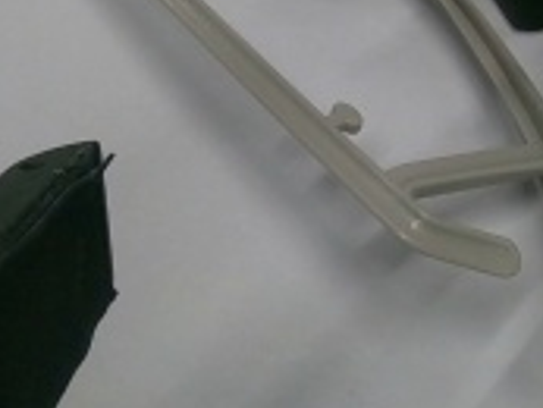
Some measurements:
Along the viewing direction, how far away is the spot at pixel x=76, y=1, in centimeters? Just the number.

23.8

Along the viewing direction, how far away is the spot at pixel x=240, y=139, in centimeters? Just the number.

20.4

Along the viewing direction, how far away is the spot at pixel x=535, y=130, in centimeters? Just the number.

20.2

